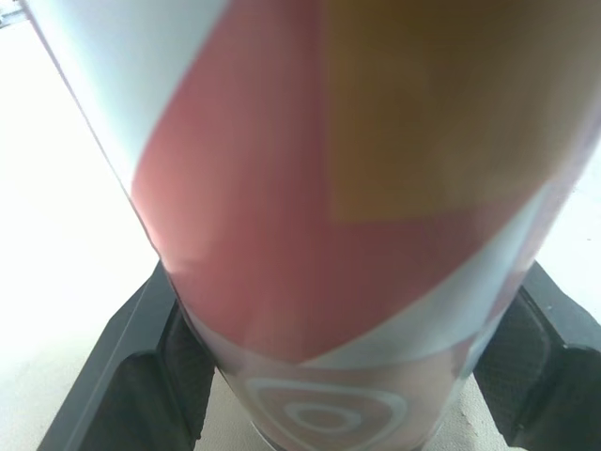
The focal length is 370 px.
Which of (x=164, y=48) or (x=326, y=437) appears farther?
(x=326, y=437)

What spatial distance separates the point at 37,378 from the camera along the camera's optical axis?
0.098 metres

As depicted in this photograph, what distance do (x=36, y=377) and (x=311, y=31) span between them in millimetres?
114

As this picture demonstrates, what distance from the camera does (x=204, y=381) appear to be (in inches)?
2.78

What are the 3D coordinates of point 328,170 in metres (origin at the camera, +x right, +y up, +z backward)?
(0.003, 0.006, -0.039)

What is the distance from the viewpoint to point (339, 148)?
0.037m

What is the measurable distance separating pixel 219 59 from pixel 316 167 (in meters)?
0.014

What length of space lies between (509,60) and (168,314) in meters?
0.059

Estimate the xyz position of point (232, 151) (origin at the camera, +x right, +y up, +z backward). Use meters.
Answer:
(-0.007, 0.008, -0.040)

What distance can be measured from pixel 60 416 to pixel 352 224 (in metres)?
0.051

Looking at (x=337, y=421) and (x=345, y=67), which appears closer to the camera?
(x=345, y=67)

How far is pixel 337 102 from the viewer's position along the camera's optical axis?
0.035 metres

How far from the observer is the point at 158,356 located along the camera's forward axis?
5.8 cm

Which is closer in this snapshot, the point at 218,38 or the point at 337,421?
the point at 218,38

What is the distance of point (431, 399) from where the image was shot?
0.206ft

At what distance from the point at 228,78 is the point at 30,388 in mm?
106

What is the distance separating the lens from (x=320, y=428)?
64 mm

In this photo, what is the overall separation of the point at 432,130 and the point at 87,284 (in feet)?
0.399

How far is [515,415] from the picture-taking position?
64 millimetres

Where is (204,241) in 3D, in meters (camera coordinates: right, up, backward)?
(-0.013, -0.002, -0.051)

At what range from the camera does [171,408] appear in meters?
0.063
